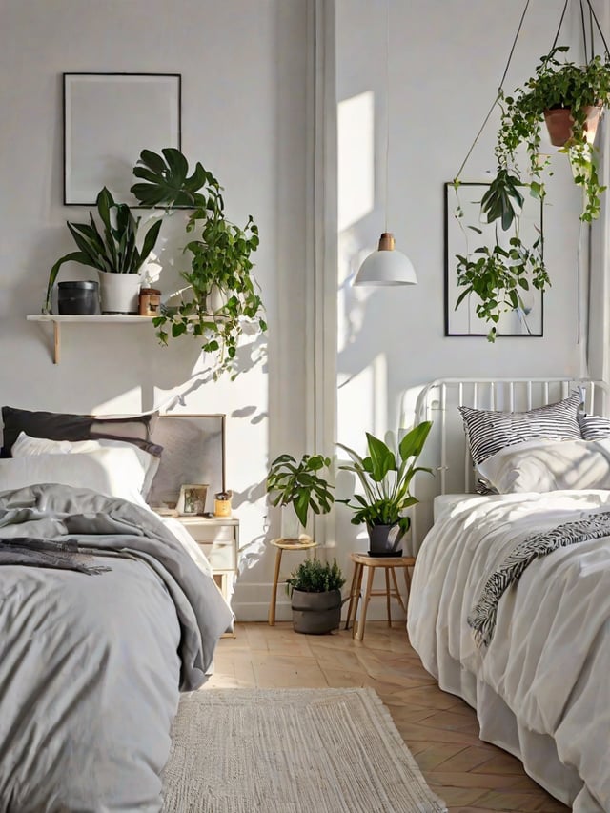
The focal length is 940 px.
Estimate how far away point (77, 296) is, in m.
4.402
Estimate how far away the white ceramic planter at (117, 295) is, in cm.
444.1
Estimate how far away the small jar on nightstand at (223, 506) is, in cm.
444.9
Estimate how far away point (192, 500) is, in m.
4.480
